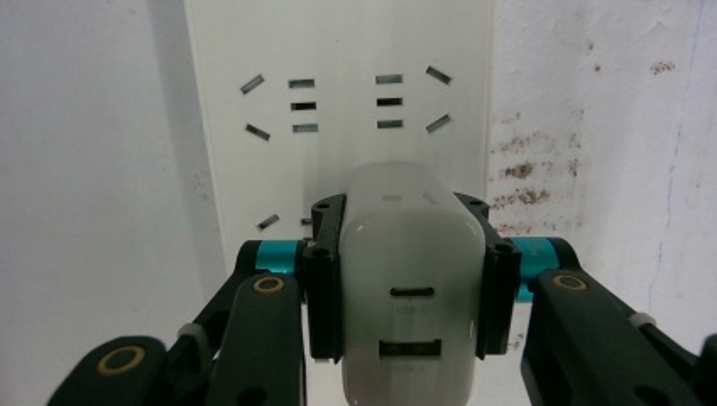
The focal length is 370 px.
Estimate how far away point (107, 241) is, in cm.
15.0
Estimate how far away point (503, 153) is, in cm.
14.0
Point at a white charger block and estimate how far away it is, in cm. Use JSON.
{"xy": [411, 246], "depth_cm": 7.3}
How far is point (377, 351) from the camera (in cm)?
8.0
